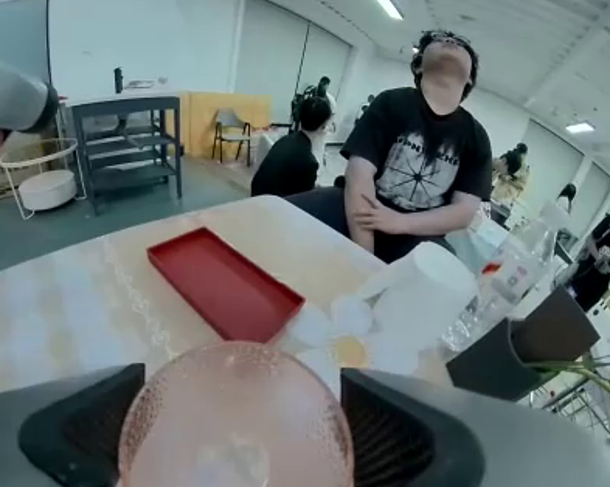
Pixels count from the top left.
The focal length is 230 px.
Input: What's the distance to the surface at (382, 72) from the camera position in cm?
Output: Roughly 469.4 centimeters
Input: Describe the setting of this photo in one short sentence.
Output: It is a bright indoor room with white walls, where several people are around and a cloth-covered table is in front.
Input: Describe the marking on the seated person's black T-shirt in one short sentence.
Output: It has a pale printed graphic with dark lines radiating from its center and lettering above.
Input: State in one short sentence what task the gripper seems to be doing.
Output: The gripper seems to be holding a pinkish, translucent round object above the table, perhaps to move it.
